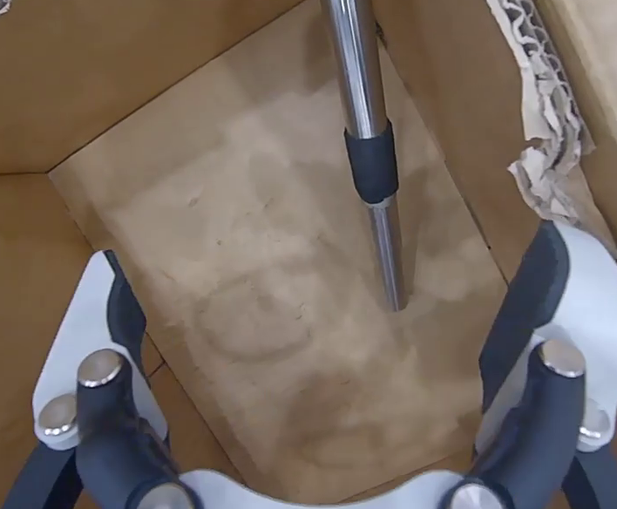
Let me know the depth of the spot at pixel 485,296.
260 millimetres.
Let me know the depth of the spot at pixel 443,385.
279 millimetres.
Let me know the depth of the spot at pixel 566,220.
102 millimetres.
